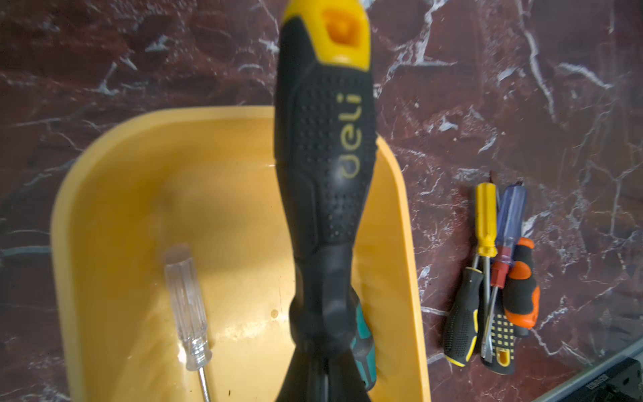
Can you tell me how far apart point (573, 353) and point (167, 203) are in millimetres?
490

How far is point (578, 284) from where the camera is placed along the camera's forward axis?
300 mm

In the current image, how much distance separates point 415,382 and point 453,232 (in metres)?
0.143

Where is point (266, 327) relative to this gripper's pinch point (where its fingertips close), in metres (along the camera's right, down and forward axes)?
(-0.041, 0.038, 0.072)

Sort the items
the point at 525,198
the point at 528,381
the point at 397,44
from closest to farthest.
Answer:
the point at 397,44
the point at 525,198
the point at 528,381

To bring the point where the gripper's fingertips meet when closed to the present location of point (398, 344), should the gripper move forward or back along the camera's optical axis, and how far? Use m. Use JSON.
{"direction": "forward", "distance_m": 0.057}

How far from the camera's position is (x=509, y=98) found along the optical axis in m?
0.266

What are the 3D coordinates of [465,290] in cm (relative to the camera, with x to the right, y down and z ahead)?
(14.2, 8.3, 22.1)

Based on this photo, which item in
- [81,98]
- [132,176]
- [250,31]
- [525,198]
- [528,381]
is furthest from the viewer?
[528,381]

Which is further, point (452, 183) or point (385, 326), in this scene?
point (452, 183)

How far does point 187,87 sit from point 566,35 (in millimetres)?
472

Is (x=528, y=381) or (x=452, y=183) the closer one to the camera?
(x=452, y=183)

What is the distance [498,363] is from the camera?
216mm

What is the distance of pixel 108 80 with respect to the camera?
14.6 centimetres

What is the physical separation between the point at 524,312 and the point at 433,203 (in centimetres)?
11.6

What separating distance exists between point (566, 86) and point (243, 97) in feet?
1.365

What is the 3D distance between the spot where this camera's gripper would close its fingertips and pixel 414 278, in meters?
0.071

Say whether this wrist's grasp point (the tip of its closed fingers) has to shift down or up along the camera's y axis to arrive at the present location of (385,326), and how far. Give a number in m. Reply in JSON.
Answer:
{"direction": "down", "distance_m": 0.035}

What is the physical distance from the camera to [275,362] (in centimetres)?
17.0

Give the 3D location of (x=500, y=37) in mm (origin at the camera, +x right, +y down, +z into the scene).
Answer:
(211, -179, 264)

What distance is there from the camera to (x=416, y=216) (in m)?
0.220

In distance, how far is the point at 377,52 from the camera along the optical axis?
0.210 m

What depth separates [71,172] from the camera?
0.088 meters

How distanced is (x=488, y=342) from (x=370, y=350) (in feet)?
0.454

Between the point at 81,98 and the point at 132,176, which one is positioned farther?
the point at 81,98

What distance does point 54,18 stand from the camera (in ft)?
0.453

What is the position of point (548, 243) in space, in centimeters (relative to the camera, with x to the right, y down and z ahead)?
(28.7, 5.1, 28.3)
